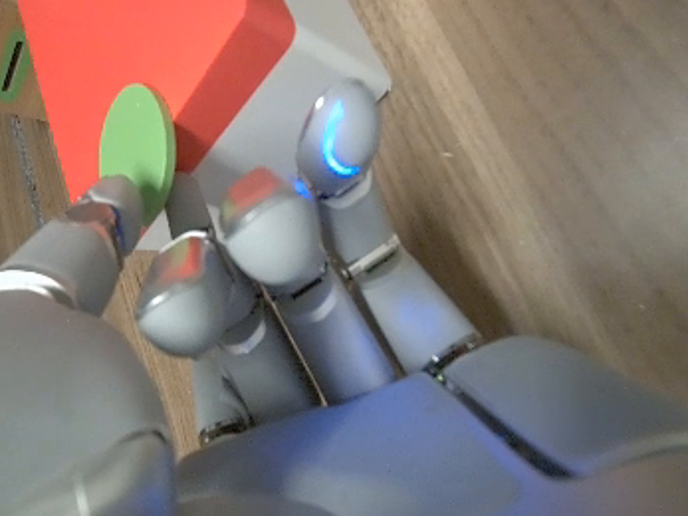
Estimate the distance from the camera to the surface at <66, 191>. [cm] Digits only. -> 34.8
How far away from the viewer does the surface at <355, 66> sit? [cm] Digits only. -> 16.2
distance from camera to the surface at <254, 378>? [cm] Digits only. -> 9.9
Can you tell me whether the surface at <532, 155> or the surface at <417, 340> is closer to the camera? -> surface at <417, 340>
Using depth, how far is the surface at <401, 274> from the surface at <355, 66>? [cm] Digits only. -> 8.6
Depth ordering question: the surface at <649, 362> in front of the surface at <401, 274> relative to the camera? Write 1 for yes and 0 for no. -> 0
